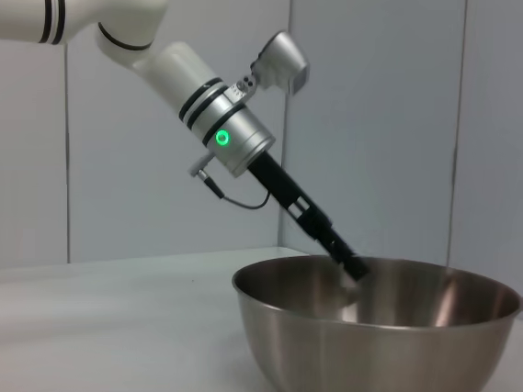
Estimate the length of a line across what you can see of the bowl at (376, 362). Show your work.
Real span ≈ 17.8 cm
Edge pixels: (247, 334), (503, 350)
Span in pixels = √((503 − 247)² + (350 − 334)²) = 256 px
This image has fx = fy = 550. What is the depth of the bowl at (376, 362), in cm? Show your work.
Distance = focal length × real span ÷ span in pixels = 550 × 17.8 ÷ 256 = 38.2 cm
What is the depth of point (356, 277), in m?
0.513
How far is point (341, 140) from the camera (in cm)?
89.2
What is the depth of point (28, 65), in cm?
80.1
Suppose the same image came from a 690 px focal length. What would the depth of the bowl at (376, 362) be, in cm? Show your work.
Distance = focal length × real span ÷ span in pixels = 690 × 17.8 ÷ 256 = 48.0 cm
